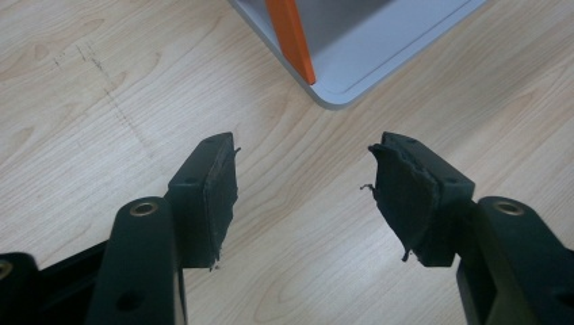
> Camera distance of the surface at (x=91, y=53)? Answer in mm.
Maybe 253 mm.
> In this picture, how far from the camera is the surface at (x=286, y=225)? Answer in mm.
It's roughly 229 mm from the lens.
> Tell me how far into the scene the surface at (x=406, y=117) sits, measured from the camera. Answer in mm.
I'd say 260 mm.
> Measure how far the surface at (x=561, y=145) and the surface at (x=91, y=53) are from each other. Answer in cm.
That's roughly 42.6 cm.
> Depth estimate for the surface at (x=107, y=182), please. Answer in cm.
Maybe 22.6 cm.
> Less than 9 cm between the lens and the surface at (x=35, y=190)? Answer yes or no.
No.
